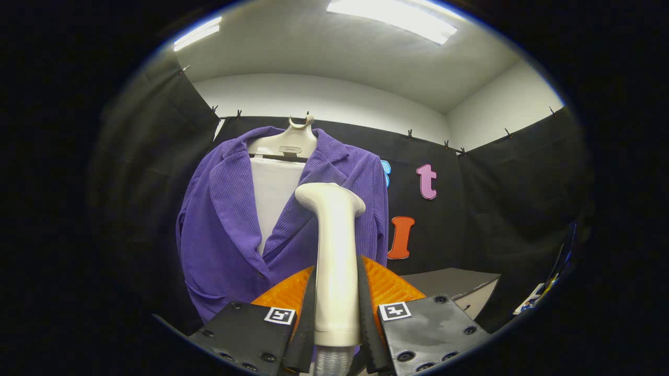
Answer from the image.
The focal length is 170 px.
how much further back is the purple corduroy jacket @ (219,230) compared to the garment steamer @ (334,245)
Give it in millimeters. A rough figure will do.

The purple corduroy jacket @ (219,230) sits deeper in the scene than the garment steamer @ (334,245), by 122mm.

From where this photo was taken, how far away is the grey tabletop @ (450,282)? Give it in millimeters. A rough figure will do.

The z-distance from the camera to the grey tabletop @ (450,282) is 484mm.

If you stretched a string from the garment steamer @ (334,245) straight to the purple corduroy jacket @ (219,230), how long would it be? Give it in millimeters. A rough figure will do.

The estimated distance from the purple corduroy jacket @ (219,230) to the garment steamer @ (334,245) is 244mm.

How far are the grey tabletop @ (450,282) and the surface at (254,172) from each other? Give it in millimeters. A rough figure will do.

Going straight from the grey tabletop @ (450,282) to the surface at (254,172) covers 778mm.

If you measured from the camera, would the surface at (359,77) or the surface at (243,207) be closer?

In this photo, of the surface at (359,77) and the surface at (243,207), the one closer to the camera is the surface at (243,207).

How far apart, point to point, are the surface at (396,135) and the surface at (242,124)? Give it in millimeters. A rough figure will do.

Measured in 3D, the distance from the surface at (396,135) to the surface at (242,124) is 1223mm.

